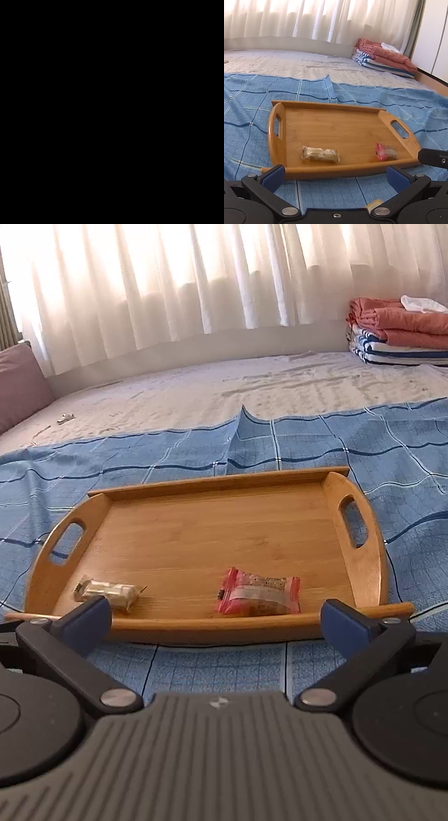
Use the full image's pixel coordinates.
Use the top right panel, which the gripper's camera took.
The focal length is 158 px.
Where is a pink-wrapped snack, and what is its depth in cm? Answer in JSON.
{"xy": [386, 154], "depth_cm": 31.2}
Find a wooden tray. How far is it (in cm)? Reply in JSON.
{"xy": [338, 126], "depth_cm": 40.3}
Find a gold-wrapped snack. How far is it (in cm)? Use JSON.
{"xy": [320, 154], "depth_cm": 28.3}
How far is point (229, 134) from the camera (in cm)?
28.6
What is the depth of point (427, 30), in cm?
113.2
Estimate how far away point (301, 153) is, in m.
0.292
